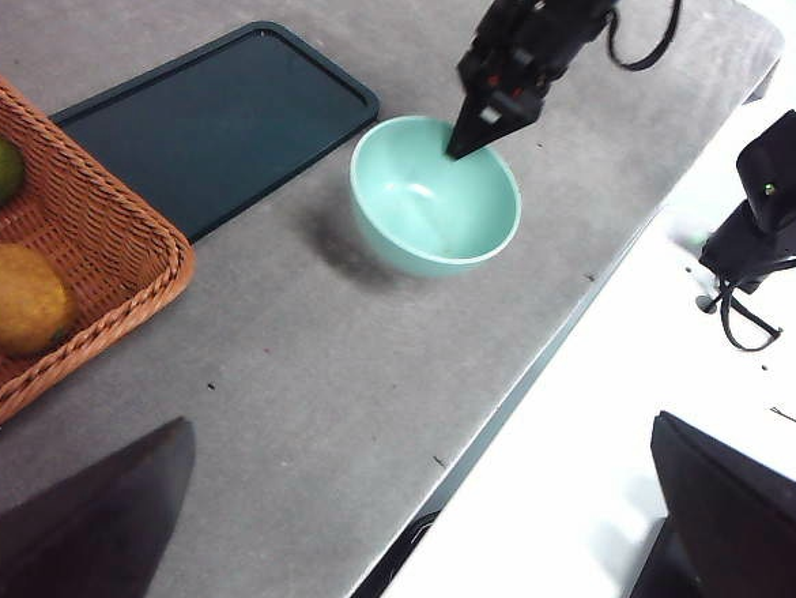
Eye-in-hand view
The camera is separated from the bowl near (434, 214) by 0.508 meters.
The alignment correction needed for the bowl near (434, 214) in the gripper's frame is 0.007 meters right and 0.054 meters down.
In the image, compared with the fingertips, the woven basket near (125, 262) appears higher.
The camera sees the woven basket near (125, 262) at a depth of 0.413 meters.
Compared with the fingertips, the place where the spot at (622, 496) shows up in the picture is lower.
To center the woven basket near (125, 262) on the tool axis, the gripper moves 0.200 meters left and 0.061 meters down.
